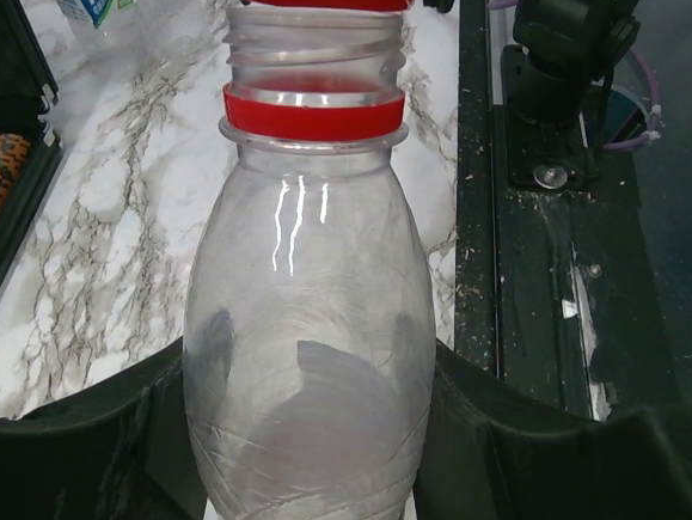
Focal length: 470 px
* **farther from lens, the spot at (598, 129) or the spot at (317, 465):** spot at (598, 129)
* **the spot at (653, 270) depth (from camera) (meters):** 0.387
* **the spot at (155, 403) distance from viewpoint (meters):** 0.084
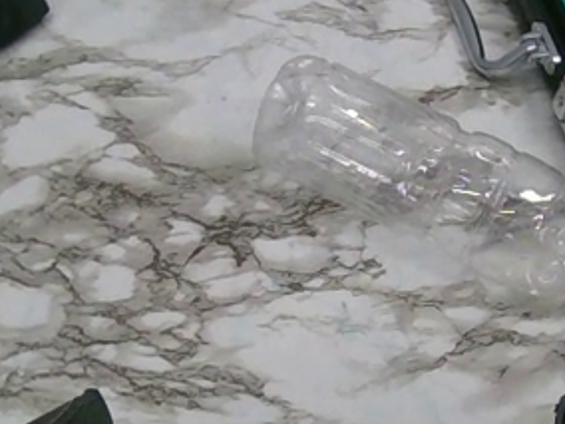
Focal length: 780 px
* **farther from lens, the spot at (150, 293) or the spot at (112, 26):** spot at (112, 26)
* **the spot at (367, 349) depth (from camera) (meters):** 0.380
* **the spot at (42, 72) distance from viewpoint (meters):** 0.471
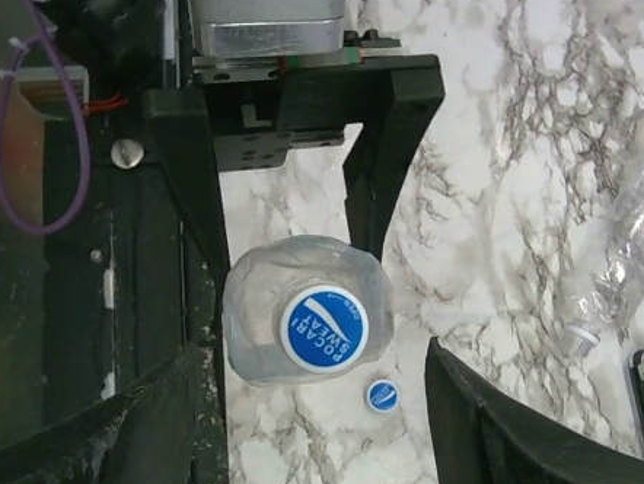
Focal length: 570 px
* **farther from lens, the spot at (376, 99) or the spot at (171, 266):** spot at (171, 266)
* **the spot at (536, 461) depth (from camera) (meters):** 0.072
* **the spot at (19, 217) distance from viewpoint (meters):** 0.531
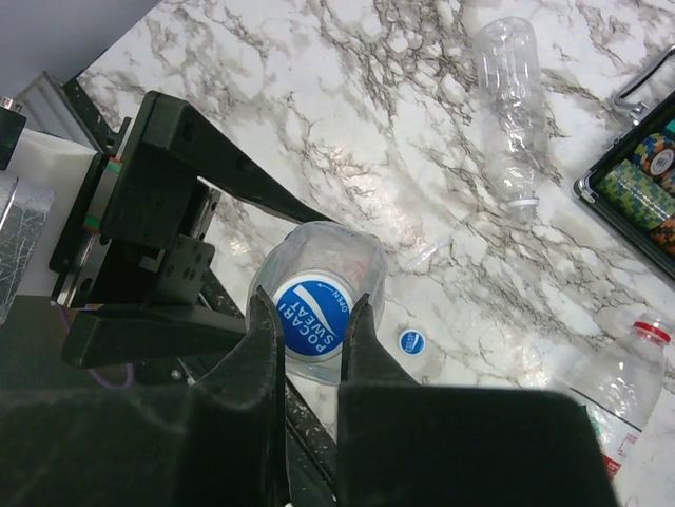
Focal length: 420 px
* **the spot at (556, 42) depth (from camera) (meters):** 0.476
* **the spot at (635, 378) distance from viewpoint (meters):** 0.376
